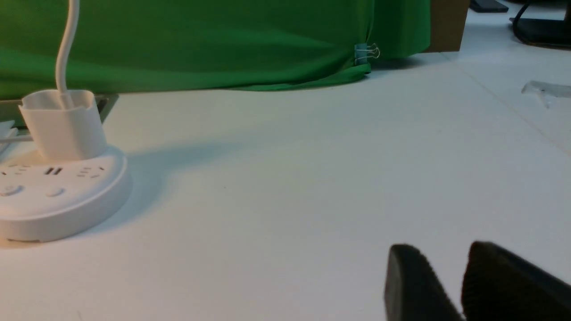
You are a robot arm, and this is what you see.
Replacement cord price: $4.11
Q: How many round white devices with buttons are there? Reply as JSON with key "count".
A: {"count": 1}
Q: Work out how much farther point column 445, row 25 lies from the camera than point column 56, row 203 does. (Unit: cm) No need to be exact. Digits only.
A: 40
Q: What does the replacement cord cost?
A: It costs $4.11
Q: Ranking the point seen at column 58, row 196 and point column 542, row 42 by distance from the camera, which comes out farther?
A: point column 542, row 42
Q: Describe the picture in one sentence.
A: A dark gripper is over a mostly bare white table, with a round white device with a plug and cord at the left and green cloth along the back.
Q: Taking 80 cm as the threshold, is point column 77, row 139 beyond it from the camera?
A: no
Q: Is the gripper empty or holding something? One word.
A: Empty
